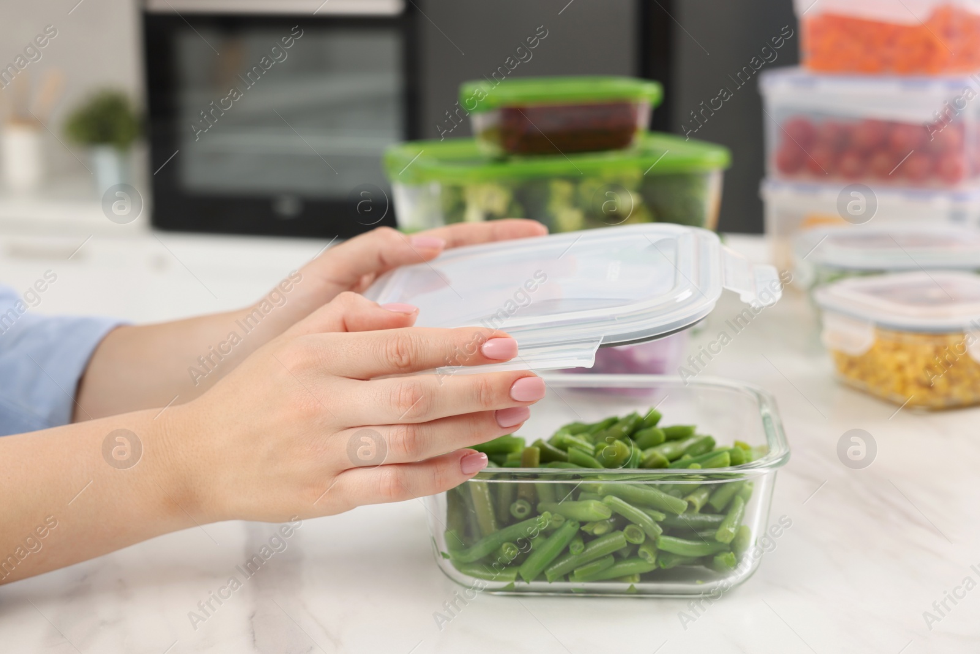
| straight-line distance the green bean seen at x=501, y=539 to the green plastic lid seen at x=581, y=163 (inches) | 15 |
| the green plastic lid seen at x=581, y=163 vs the transparent storage lid seen at x=579, y=288 farther | green plastic lid |
| the green bean seen at x=501, y=539 z-depth (inches) | 23 |
